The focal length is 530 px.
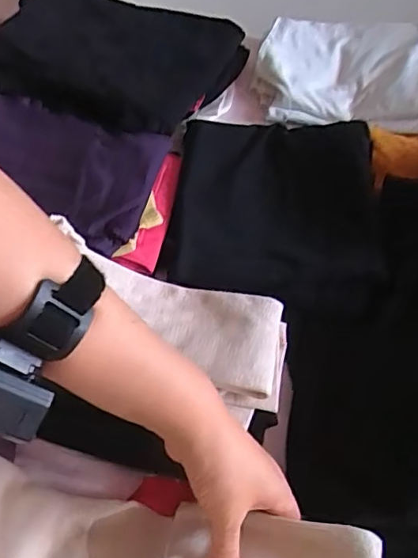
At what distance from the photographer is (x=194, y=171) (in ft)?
2.19

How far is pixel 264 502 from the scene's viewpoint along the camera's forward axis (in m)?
0.36

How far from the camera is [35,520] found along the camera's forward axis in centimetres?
40.3

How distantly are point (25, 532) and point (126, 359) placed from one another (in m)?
0.21

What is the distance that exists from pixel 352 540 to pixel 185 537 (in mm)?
121

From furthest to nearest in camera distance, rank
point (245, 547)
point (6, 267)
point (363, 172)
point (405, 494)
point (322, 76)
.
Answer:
point (322, 76) > point (363, 172) > point (405, 494) > point (245, 547) > point (6, 267)

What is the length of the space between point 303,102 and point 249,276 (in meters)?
0.29

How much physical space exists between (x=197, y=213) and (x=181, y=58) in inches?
9.43

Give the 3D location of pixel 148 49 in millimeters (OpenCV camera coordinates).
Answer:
(-83, -309, 741)

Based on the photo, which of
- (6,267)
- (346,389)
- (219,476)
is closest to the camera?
(6,267)

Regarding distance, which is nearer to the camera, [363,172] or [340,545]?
[340,545]

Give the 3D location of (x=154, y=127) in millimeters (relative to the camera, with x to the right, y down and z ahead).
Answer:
(-67, -182, 651)

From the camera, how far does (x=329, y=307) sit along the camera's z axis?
56.0 centimetres

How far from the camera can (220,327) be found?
1.528 ft

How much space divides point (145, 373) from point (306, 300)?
0.30 m

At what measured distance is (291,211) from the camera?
0.62 m

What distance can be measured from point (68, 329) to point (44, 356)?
2.4 cm

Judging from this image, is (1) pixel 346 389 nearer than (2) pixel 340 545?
No

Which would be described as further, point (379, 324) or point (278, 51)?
point (278, 51)

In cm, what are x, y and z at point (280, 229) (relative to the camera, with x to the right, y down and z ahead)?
(7.9, -5.3, 60.3)

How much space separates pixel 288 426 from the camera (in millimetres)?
523

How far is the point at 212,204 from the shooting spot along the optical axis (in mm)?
637

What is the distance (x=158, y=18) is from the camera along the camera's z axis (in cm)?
78.7
